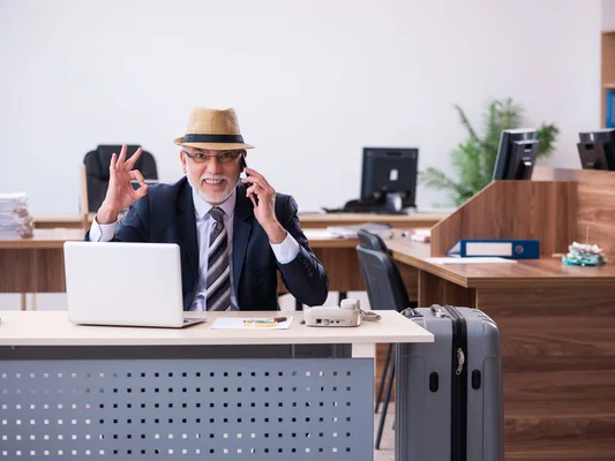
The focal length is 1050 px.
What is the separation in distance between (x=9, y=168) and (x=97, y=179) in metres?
1.94

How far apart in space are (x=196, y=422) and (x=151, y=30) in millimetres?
6820

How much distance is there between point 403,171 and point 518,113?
2307mm

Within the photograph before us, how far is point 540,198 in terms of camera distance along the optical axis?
4.93 m

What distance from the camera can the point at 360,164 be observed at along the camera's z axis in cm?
948

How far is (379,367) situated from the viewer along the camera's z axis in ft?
18.5

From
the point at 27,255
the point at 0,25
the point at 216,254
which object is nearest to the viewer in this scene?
the point at 216,254

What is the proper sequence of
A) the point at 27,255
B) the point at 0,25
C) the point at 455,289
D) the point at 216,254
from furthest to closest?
1. the point at 0,25
2. the point at 27,255
3. the point at 455,289
4. the point at 216,254

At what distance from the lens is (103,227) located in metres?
3.33

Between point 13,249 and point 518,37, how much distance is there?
5511 millimetres

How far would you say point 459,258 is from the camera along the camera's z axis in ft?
15.4

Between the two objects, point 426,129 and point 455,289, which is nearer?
point 455,289

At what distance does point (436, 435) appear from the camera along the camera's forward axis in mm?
2996

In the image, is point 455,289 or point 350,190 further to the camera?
point 350,190

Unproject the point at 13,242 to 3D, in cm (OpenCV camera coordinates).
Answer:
(-157, 6, 558)

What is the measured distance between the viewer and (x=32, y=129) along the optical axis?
914 cm

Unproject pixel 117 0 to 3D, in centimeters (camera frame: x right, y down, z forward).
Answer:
(-167, -201, 916)

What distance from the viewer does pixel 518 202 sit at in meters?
4.91

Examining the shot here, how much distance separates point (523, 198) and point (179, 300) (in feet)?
8.35

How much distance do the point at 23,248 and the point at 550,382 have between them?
120 inches

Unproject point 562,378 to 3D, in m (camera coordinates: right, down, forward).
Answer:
(1.01, 0.59, 4.16)

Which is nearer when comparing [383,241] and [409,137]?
[383,241]

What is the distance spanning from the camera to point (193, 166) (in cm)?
345
